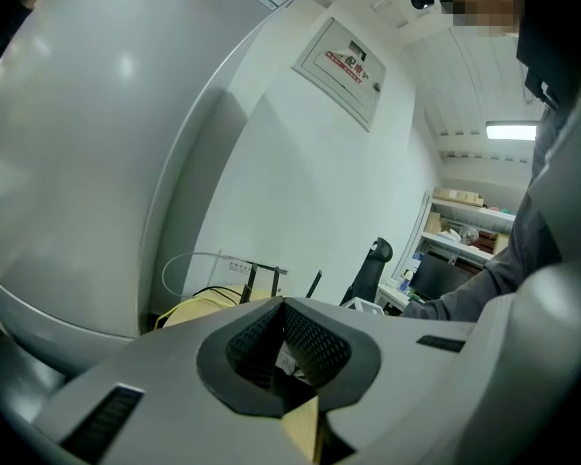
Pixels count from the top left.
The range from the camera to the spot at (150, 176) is 14.7 cm.
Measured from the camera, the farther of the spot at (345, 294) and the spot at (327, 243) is the spot at (345, 294).
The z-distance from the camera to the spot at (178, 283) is 57.0 cm.
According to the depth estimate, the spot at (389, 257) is 117.3 cm from the camera.
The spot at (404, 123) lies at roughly 73.7 cm from the camera.
